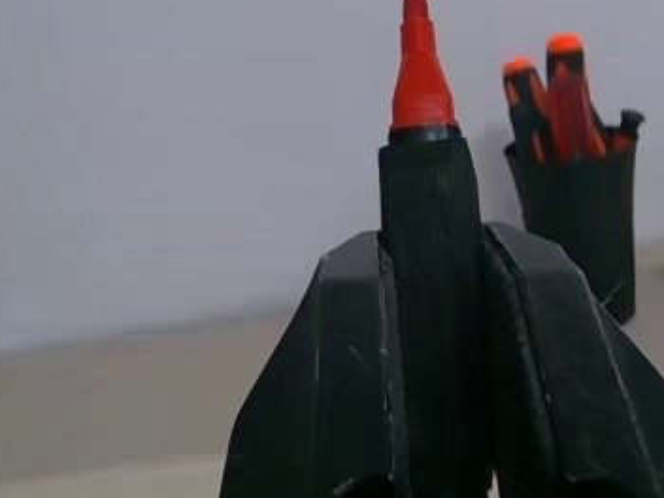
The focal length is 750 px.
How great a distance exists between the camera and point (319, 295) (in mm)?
80

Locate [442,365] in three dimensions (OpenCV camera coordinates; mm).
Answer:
(13, 13, 87)

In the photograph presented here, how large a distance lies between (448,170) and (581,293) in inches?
1.03

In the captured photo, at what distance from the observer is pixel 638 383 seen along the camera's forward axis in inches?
2.61

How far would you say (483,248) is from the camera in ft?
0.302

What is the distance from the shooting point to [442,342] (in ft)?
0.288

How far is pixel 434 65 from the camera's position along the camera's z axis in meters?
0.104

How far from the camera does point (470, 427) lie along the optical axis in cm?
8.5

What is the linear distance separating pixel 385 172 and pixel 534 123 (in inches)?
15.45

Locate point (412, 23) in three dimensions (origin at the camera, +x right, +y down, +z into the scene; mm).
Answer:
(12, -33, 108)

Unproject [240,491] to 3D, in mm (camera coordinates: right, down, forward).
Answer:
(-7, 20, 64)

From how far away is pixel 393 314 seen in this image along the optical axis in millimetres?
77

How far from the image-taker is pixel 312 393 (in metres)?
0.067

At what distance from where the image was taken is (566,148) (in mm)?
457
